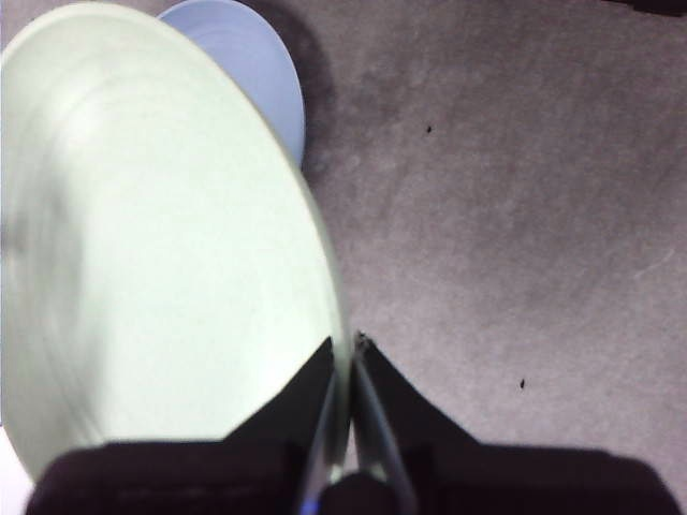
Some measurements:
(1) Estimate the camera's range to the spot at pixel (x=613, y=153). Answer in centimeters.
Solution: 26.4 cm
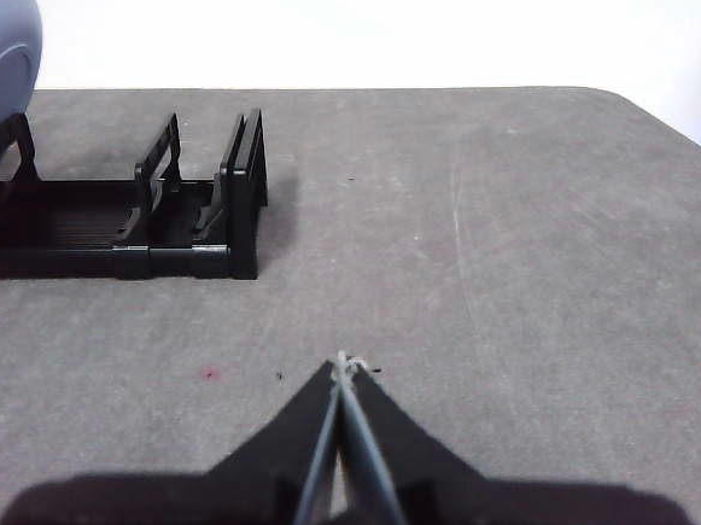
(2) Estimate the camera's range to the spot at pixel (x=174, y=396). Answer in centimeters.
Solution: 27.3 cm
